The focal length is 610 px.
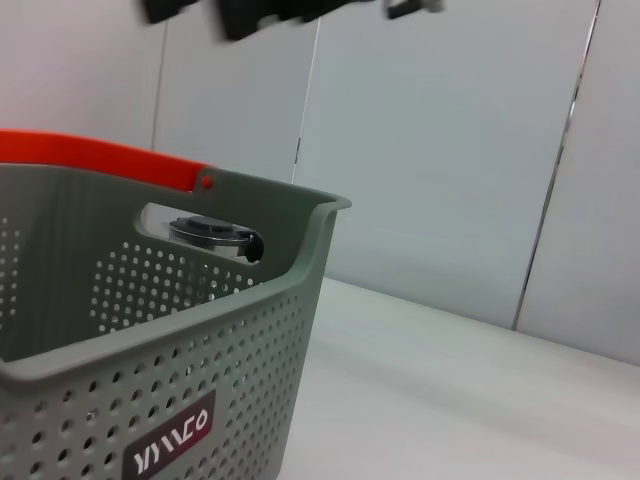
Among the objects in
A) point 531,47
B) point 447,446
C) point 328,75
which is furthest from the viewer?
point 328,75

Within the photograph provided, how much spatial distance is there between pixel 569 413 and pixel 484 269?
0.306m

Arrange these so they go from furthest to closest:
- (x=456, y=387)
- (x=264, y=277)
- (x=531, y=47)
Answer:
(x=531, y=47) → (x=456, y=387) → (x=264, y=277)

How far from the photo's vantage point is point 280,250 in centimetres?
41.7

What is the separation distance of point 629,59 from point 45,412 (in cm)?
82.0

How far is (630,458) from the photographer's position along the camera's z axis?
0.531 meters

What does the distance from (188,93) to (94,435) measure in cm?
57.7

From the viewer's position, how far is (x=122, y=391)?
209mm

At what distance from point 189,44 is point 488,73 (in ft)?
1.351

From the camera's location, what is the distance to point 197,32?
2.324ft

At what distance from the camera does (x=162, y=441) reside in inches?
9.35

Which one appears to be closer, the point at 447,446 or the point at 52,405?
the point at 52,405

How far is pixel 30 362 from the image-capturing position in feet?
0.559

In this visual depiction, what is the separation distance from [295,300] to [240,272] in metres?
0.108

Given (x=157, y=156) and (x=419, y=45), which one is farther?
(x=419, y=45)

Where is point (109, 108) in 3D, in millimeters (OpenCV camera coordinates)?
(-190, -126, 570)

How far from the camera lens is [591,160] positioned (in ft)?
2.661

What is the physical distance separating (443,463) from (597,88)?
1.859 ft

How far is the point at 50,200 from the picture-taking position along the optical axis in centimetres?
46.0

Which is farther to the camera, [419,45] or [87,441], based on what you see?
[419,45]

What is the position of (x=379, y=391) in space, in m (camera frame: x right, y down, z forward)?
(0.062, 0.138, 0.572)

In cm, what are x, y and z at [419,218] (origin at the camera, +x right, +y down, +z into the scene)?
(15.8, -3.9, 91.0)

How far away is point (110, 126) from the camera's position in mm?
575
